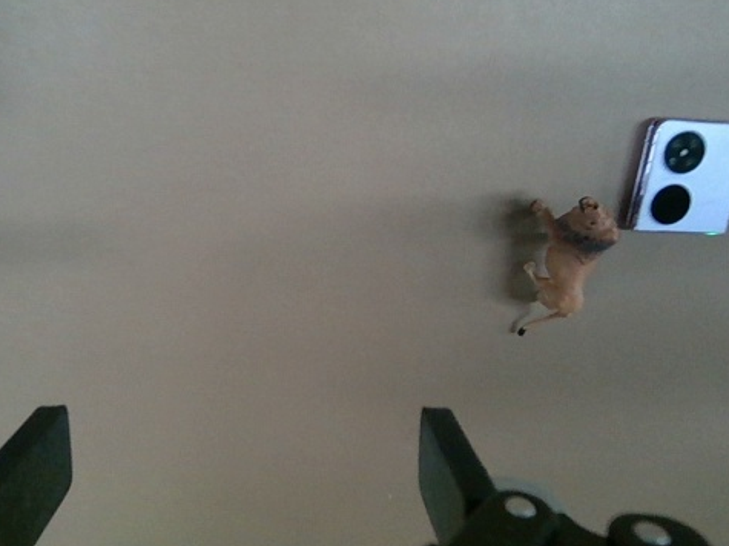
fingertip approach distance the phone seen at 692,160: 0.278 m
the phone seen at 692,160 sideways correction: 0.312 m to the right
